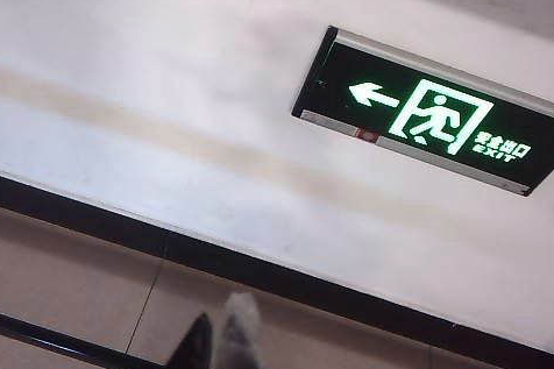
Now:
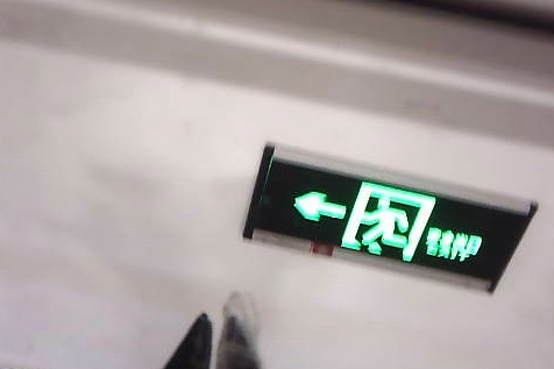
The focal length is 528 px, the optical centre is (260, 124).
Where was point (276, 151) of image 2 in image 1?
[338, 36]
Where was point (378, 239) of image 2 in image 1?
[426, 133]
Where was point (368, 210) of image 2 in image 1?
[421, 105]
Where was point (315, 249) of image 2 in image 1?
[361, 135]
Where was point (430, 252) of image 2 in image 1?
[475, 149]
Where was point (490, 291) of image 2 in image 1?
[525, 194]
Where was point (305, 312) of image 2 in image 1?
[340, 186]
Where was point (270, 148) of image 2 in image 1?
[333, 31]
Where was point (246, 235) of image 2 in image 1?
[294, 113]
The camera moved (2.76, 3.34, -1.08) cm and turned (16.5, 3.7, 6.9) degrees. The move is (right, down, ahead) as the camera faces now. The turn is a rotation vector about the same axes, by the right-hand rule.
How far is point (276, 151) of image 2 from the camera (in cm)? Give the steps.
In image 1: (338, 36)
Lens distortion: small
With the camera's turn undone = (338, 36) rotated by (-16.5, -3.7, -6.9) degrees = (301, 182)
Disparity in y = 182 - 151 = 31 px
Pixels from centre = 182 - 124 = 58 px
Depth = (focal length * move down - pixels from centre * move ahead) / disparity = (528 * 3.34 - 58 * (-1.08)) / 31 = (1763.52 - (-62.64)) / 31 = 1826.16 / 31 = 58.9 cm
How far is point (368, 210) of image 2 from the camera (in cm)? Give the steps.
In image 1: (421, 105)
Lens distortion: small
With the camera's turn undone = (421, 105) rotated by (-16.5, -3.7, -6.9) degrees = (394, 241)
Disparity in y = 241 - 210 = 31 px
Pixels from centre = 241 - 124 = 117 px
Depth = (focal length * move down - pixels from centre * move ahead) / disparity = (528 * 3.34 - 117 * (-1.08)) / 31 = (1763.52 - (-126.36)) / 31 = 1889.88 / 31 = 61.0 cm
